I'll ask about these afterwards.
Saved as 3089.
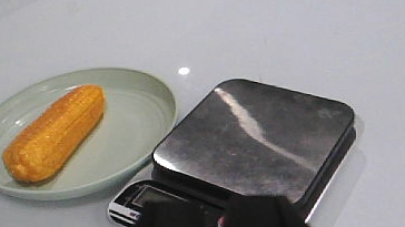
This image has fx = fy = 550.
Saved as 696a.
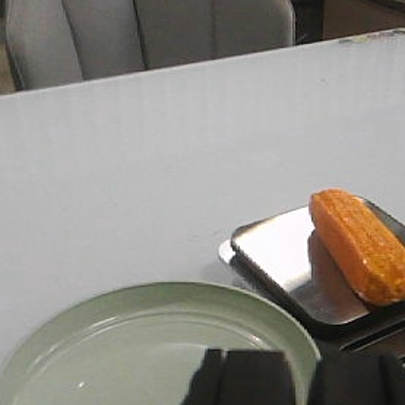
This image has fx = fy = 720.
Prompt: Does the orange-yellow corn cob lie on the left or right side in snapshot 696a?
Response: Right

